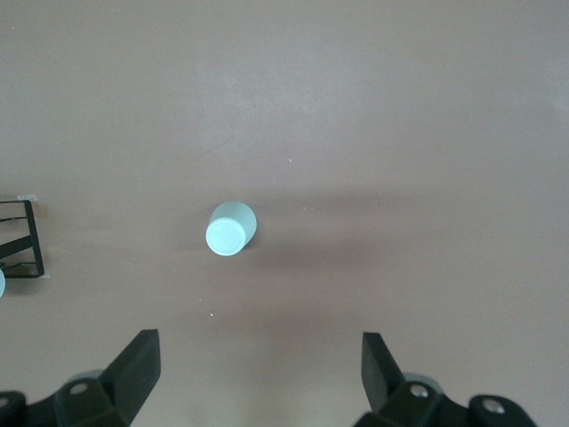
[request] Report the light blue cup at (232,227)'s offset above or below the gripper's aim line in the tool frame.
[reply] 6 millimetres up
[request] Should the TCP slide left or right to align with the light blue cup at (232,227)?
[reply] Left
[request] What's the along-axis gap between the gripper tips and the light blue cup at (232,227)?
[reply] About 320 millimetres
